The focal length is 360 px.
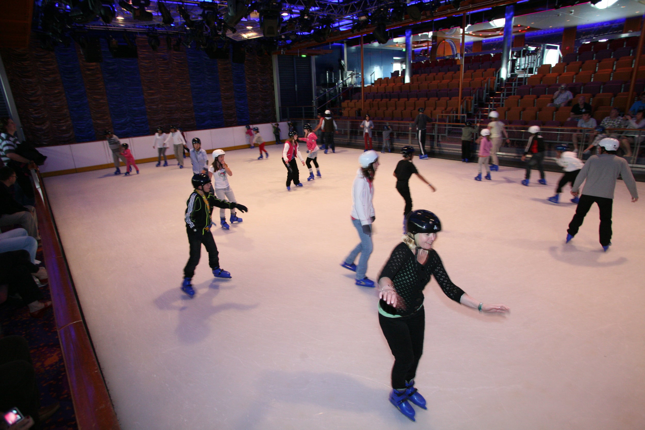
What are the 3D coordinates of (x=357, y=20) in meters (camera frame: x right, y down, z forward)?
(1.23, -6.89, 12.59)

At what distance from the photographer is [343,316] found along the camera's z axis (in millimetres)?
3373

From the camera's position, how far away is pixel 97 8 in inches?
271

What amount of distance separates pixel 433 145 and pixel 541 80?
4287 mm

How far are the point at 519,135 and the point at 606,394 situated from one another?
29.4 ft

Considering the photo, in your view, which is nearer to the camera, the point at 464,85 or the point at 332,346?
the point at 332,346

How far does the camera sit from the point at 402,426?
221 cm

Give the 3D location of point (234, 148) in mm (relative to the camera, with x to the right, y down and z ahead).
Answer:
(-4113, -3107, 16594)

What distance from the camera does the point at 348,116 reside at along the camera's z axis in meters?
16.4

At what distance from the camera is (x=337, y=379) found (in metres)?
2.60

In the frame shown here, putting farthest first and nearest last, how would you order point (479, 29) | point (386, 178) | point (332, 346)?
1. point (479, 29)
2. point (386, 178)
3. point (332, 346)

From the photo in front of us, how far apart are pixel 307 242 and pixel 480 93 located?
12.0 m

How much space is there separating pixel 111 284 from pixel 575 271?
5.45m

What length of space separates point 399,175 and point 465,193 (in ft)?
9.96

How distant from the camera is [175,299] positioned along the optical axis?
3.88 m

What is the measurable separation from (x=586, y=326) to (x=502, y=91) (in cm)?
1327

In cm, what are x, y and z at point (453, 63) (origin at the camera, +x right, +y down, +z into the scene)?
(634, -730, 1714)

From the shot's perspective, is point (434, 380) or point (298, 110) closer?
point (434, 380)

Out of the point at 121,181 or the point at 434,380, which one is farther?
the point at 121,181

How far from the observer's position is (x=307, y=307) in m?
3.55

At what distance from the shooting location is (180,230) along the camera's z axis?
6.07m

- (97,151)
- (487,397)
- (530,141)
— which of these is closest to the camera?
(487,397)

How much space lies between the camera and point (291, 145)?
290 inches
